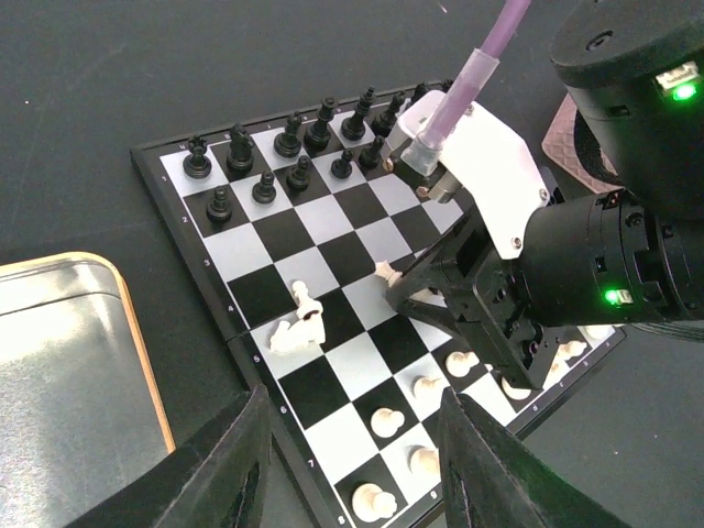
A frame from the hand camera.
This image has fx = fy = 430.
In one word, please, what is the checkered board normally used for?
Chess
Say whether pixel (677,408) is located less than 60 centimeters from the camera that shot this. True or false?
True.
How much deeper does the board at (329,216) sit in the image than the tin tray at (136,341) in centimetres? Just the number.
10.9
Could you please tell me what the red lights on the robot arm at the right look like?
They're green, small and glowing.
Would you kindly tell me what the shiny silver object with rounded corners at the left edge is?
A metal tray.
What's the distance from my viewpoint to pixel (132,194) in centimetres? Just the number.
27.4
